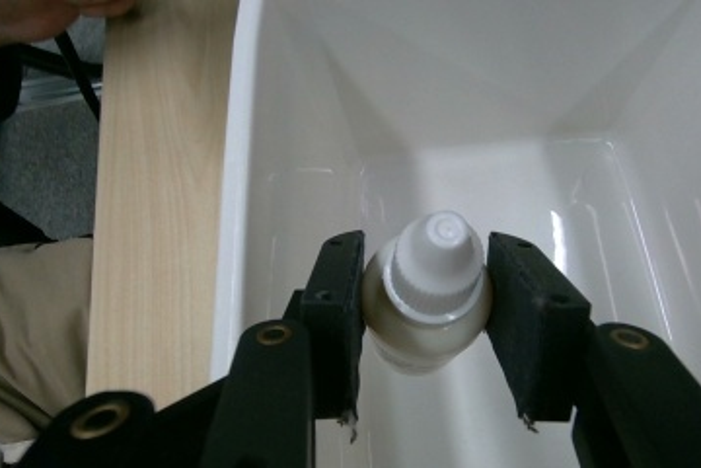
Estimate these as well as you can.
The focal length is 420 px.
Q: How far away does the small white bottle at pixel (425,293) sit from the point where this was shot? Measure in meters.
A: The small white bottle at pixel (425,293) sits about 0.082 m away.
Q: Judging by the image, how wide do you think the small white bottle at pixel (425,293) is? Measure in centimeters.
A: The small white bottle at pixel (425,293): about 3.0 cm.
